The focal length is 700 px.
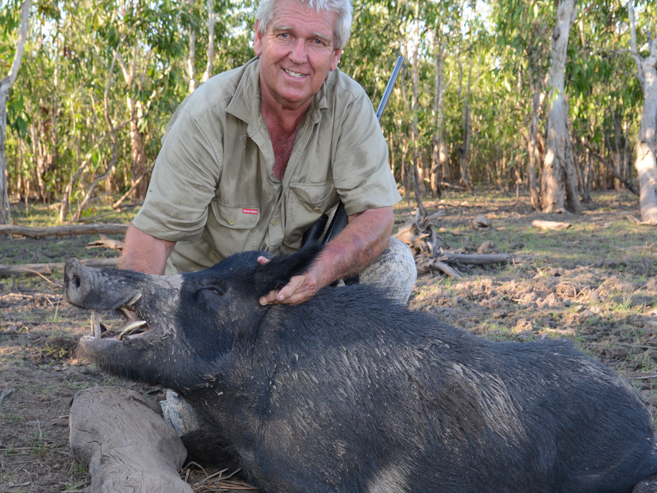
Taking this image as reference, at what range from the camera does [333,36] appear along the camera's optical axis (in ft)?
11.7

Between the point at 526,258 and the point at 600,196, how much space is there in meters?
15.5

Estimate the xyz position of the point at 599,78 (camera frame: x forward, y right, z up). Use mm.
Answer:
(16356, 6313, 3907)

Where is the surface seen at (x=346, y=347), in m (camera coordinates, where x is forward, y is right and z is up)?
(3.00, 0.08, -0.43)

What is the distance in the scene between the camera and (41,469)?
3.22 meters

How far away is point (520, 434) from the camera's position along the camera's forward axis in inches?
116

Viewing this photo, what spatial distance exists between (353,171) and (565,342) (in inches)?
56.1

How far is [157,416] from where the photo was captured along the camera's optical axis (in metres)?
3.33

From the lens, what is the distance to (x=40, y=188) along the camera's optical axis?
75.7 feet

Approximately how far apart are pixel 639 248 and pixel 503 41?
294 inches

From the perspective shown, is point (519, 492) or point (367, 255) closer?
point (519, 492)

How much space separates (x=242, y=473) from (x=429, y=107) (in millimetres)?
26953

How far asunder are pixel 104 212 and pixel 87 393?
1491 centimetres

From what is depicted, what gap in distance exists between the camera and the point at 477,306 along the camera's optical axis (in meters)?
6.50

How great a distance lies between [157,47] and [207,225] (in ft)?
41.6

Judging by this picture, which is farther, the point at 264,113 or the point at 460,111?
the point at 460,111

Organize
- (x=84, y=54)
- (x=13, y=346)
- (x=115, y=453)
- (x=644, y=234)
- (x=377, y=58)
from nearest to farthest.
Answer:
(x=115, y=453) < (x=13, y=346) < (x=644, y=234) < (x=84, y=54) < (x=377, y=58)

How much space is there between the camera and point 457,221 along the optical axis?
1478 cm

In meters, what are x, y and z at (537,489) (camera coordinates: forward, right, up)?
(2.98, 0.90, -1.04)

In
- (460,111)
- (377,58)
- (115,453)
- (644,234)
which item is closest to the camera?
(115,453)

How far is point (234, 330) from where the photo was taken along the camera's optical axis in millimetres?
2991

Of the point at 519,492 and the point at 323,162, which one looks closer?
the point at 519,492

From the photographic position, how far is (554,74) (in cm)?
1525
